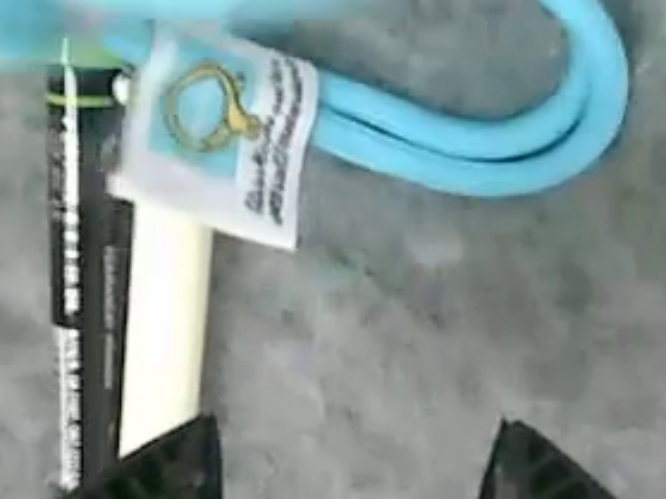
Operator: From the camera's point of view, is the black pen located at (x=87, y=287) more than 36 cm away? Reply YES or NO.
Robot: NO.
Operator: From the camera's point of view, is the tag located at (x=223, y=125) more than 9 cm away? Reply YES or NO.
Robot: YES.
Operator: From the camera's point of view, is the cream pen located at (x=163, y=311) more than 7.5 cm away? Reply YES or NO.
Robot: YES.
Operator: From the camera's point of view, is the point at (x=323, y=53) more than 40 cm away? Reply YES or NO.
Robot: NO.
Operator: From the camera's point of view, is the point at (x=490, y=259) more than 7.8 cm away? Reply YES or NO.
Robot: YES.
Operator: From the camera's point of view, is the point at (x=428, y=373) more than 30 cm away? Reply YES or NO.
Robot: NO.
